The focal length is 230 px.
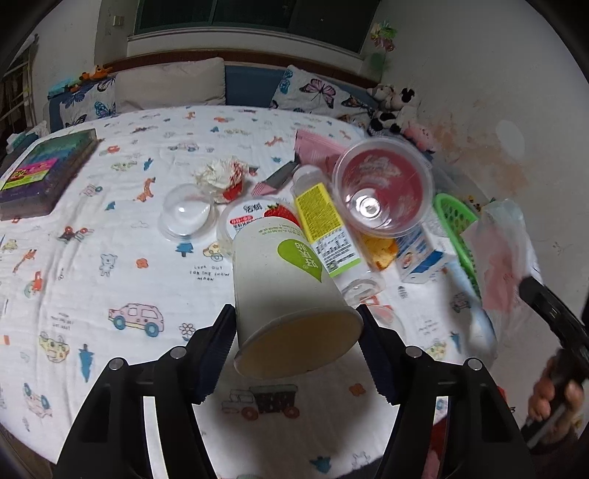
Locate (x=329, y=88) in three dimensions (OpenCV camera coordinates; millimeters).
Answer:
(201, -905, 1017)

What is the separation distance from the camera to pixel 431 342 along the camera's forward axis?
0.654 feet

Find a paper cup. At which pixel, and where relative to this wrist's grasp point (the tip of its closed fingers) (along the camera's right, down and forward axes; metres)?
(290, 290), offset (-0.001, -0.019, -0.042)

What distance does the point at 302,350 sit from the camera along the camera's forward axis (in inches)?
3.61

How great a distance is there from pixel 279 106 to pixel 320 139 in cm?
103.2

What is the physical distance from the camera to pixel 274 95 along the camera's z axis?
1027 millimetres

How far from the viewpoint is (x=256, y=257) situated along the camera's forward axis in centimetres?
11.3

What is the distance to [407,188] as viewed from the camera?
20.1cm

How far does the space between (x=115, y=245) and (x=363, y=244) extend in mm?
244

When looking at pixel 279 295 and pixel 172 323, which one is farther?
pixel 172 323

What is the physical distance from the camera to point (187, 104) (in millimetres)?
839

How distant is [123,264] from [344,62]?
7.303 ft

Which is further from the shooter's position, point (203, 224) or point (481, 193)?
point (481, 193)

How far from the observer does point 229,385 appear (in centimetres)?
14.0

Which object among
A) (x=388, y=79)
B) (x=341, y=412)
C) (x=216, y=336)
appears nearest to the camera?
(x=216, y=336)

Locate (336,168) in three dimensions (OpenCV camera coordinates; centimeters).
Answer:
(3.8, -7.3, 18.9)

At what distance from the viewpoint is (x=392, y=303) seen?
8.71 inches

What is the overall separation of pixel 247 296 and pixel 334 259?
3.74 inches
